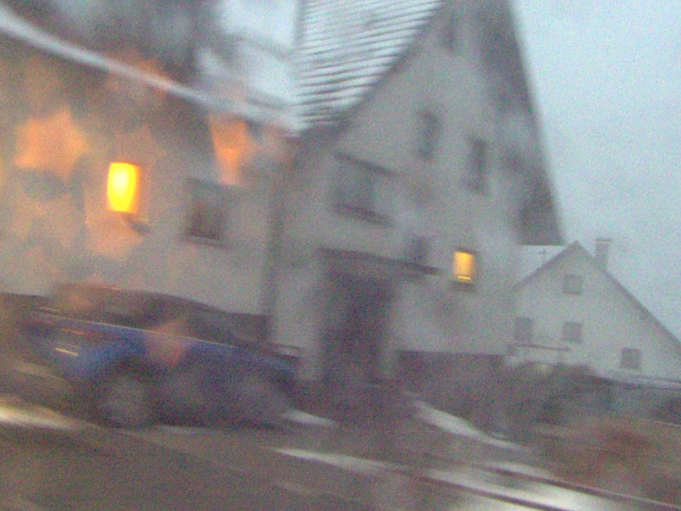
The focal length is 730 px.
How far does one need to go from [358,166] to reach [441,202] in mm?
3547

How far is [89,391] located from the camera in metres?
7.80

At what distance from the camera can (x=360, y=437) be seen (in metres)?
10.9

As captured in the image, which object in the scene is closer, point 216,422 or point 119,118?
point 216,422

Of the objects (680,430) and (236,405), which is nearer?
(680,430)

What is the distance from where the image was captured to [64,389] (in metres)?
7.85

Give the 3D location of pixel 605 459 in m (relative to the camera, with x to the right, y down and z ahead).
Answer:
(2.05, 1.52, 5.51)

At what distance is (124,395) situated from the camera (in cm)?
810

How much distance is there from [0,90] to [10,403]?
4.02 metres

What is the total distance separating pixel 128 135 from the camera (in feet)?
37.4

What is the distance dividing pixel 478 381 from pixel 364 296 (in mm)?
6437

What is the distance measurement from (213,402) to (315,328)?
4.38m

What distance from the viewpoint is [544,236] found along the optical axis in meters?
20.9

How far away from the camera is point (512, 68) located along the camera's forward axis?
1250 millimetres

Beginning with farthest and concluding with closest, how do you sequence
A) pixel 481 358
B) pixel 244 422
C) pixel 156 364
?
pixel 481 358, pixel 244 422, pixel 156 364

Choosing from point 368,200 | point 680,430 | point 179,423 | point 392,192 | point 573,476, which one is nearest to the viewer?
point 680,430

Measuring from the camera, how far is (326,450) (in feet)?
29.3

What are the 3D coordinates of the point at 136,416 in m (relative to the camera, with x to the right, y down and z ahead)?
(-2.36, 1.79, 8.24)

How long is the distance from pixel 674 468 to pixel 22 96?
908cm

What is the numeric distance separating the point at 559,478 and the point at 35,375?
18.7 ft

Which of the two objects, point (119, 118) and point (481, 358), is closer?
point (119, 118)

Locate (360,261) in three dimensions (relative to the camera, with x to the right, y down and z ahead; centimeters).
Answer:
(36, 12, 1336)

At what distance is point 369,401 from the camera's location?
13460 millimetres
